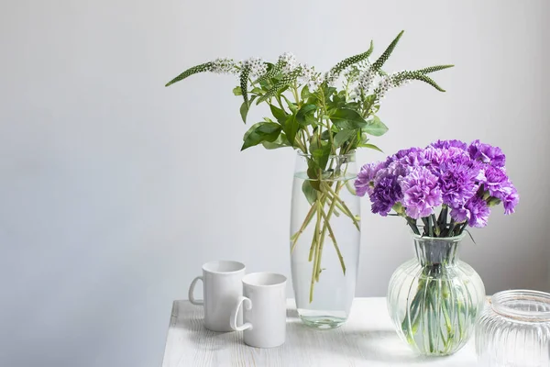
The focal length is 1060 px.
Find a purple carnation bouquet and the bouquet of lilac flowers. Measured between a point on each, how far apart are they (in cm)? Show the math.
Purple carnation bouquet: at (437, 236), depth ≈ 152.6 cm
Bouquet of lilac flowers: at (439, 186), depth ≈ 145.6 cm
Gap across the image ≈ 7.2 cm
Depth gap = 152.6 - 145.6 = 7.0 cm
Total distance = sqrt(gap across the image^2 + depth gap^2) = sqrt(7.2^2 + 7.0^2) = 10.0 cm
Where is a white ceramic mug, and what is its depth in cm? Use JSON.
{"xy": [262, 310], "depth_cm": 157.8}
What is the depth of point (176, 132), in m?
2.067
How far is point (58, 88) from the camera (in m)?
2.028
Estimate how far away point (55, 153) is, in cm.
204.6
